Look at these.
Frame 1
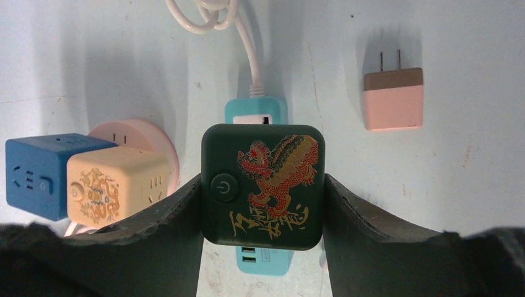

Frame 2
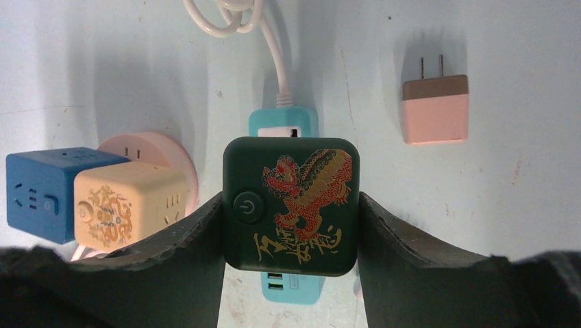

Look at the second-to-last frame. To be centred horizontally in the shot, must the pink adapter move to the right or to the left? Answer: right
